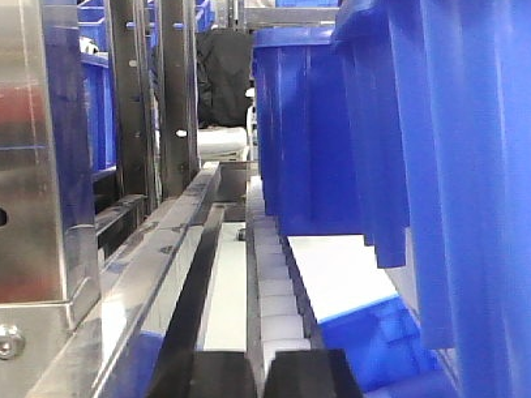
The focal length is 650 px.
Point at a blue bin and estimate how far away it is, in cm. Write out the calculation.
Pixel: (307, 167)
Opposite edges: (290, 27), (315, 234)
Size in the image = √((315 − 290)² + (234 − 27)²) = 209 px
Physical size ≈ 17.0 cm
Depth = focal length × physical size / size in the image = 650 × 17.0 / 209 = 52.9 cm
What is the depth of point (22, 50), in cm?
22.2
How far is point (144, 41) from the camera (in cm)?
85.8
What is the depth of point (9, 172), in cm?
23.5
